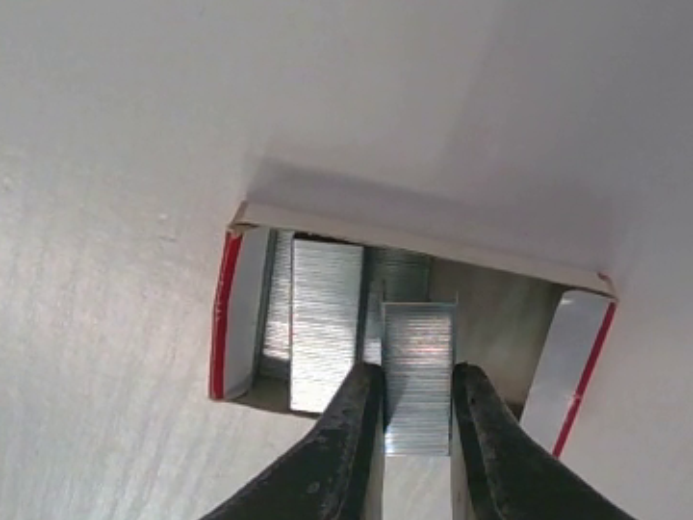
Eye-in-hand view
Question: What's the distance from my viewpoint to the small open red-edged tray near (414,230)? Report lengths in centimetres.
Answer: Roughly 14.8 cm from the viewpoint.

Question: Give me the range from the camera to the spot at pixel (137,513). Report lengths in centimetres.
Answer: Depth: 18.5 cm.

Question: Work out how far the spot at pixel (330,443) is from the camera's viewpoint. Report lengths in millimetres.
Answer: 103 mm.

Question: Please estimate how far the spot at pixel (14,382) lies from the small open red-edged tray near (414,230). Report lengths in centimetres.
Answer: Straight line: 8.8 cm.

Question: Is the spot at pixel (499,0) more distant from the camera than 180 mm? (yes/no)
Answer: no

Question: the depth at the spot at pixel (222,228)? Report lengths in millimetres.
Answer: Close to 153 mm.

